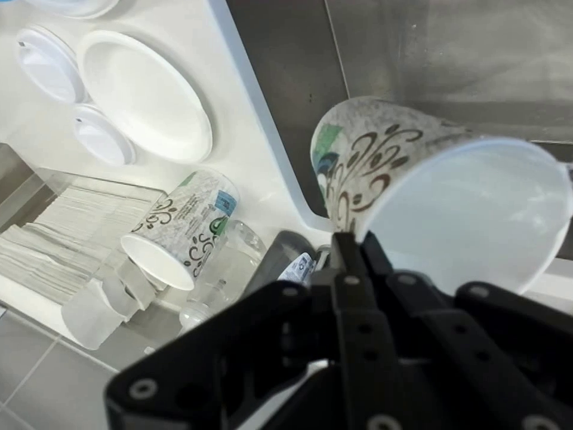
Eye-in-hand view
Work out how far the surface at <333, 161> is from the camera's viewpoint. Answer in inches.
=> 7.8 inches
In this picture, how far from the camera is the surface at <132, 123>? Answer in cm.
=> 46.0 centimetres
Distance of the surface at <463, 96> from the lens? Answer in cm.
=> 46.5 centimetres
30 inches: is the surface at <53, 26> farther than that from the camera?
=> no
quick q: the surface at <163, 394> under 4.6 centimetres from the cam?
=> no
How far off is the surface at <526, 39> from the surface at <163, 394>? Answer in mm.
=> 436 millimetres
